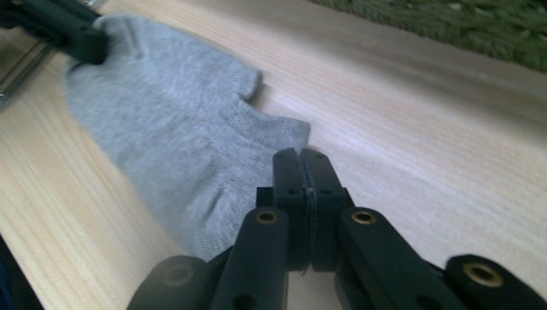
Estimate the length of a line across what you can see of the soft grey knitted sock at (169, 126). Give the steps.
Real span ~ 7.5 cm
Opposite edges: (130, 179), (223, 53)
Apparent span = sqrt((223 - 130)**2 + (179 - 53)**2) = 157 px
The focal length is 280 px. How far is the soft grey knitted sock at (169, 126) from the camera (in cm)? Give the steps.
Depth = focal length * real span / apparent span = 280 * 7.5 / 157 = 13.4 cm
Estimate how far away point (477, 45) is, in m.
0.110
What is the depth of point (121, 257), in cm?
12.9
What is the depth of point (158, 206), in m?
0.117
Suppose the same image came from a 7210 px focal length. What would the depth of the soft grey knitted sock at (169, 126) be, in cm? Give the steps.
Depth = focal length * real span / apparent span = 7210 * 7.5 / 157 = 344.4 cm
